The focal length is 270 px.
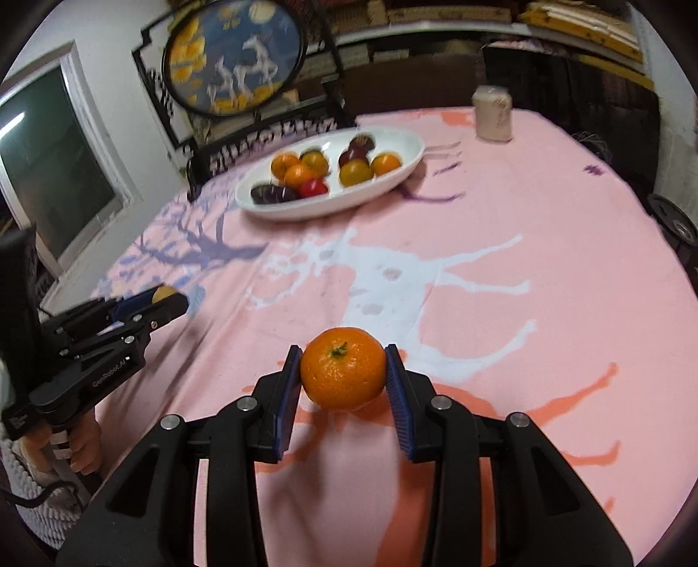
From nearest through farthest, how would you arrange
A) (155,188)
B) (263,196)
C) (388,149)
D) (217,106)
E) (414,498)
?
(414,498)
(263,196)
(388,149)
(217,106)
(155,188)

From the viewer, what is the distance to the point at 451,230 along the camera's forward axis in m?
0.220

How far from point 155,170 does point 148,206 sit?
0.208m

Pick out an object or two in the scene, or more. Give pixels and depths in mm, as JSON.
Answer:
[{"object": "mandarin", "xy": [343, 369], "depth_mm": 102}]

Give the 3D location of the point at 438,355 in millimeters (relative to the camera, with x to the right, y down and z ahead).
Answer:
(55, 42, 148)

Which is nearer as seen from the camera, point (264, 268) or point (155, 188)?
point (264, 268)

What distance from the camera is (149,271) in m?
0.333

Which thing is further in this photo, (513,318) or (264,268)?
(264,268)

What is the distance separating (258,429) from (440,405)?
0.057 meters

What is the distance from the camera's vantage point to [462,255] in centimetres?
19.6

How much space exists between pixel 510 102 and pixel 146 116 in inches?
62.55

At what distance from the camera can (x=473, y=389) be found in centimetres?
12.8

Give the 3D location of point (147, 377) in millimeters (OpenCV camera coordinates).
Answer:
(-186, 87, 190)

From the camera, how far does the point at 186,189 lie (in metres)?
0.563

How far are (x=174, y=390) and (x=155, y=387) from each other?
2.9 cm

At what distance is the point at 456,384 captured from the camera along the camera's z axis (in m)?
0.133

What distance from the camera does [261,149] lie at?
0.528 meters

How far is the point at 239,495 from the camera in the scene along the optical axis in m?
0.043
